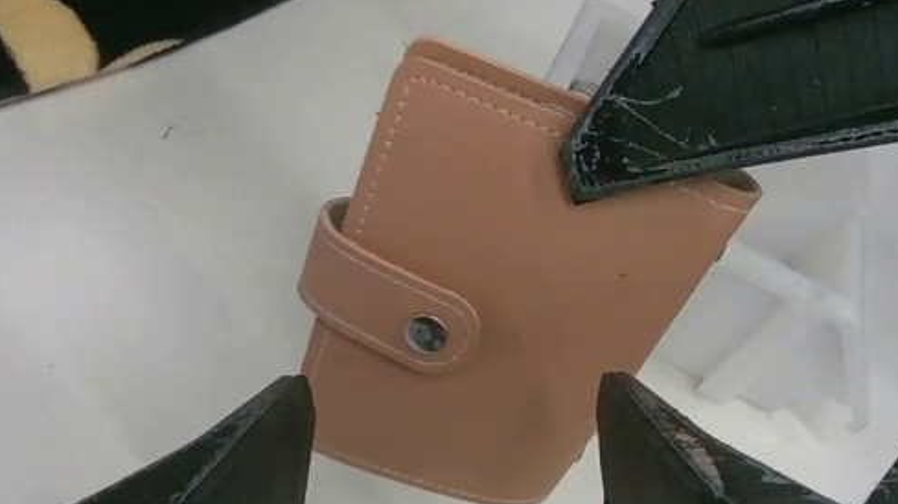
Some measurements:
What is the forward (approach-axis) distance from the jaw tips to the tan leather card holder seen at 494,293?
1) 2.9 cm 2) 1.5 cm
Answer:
1
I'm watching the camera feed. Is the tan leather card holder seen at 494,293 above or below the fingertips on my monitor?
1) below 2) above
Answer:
2
